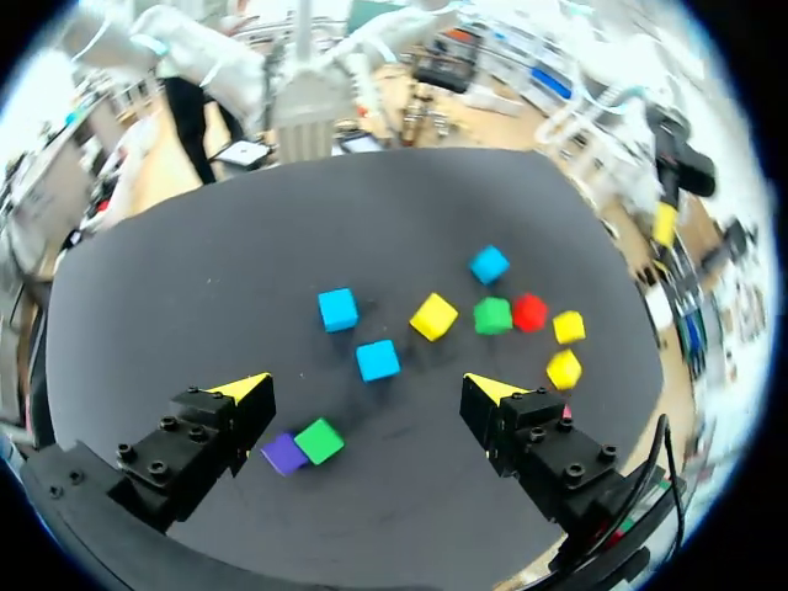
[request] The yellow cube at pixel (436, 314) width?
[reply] 3.5 cm
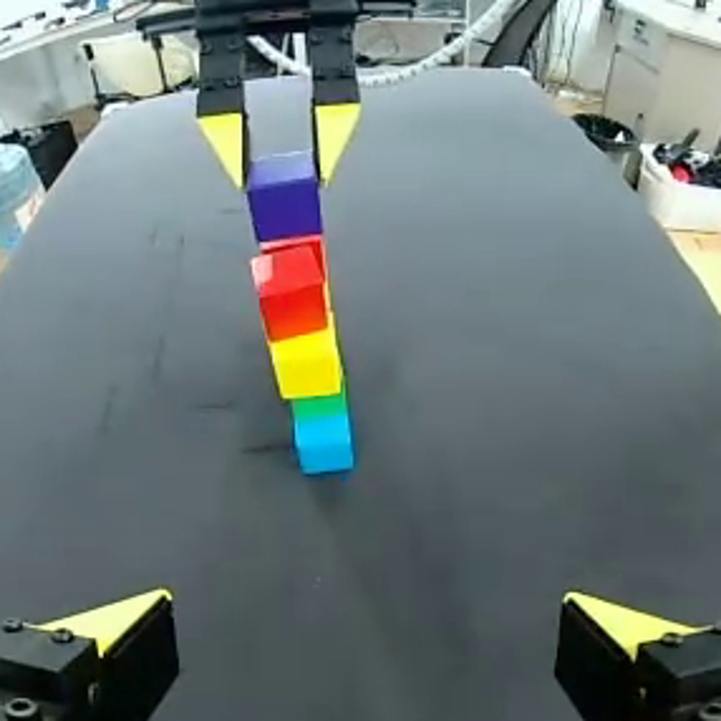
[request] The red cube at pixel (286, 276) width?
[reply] 2.9 cm
